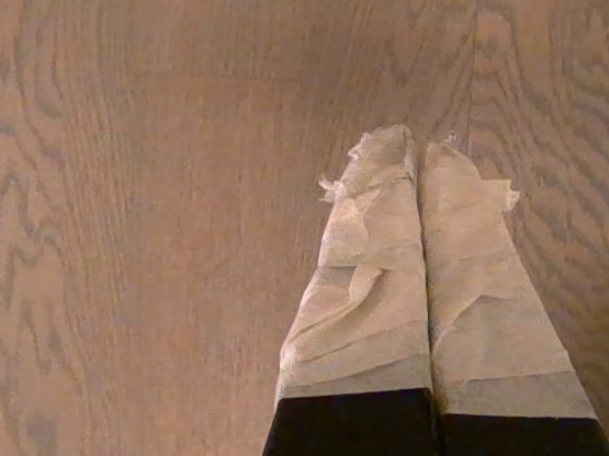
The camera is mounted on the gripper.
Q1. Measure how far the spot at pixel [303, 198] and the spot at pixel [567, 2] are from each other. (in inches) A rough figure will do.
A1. About 10 inches apart.

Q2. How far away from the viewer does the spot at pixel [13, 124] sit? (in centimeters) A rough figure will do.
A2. About 56 centimeters from the camera.

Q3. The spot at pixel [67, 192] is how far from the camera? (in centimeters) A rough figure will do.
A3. Roughly 57 centimeters from the viewpoint.

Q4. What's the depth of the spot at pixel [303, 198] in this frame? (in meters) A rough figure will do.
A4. The depth is 0.56 meters.

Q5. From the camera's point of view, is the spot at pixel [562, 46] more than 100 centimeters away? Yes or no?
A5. No.

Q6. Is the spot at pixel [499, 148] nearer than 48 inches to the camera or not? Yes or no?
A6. Yes.

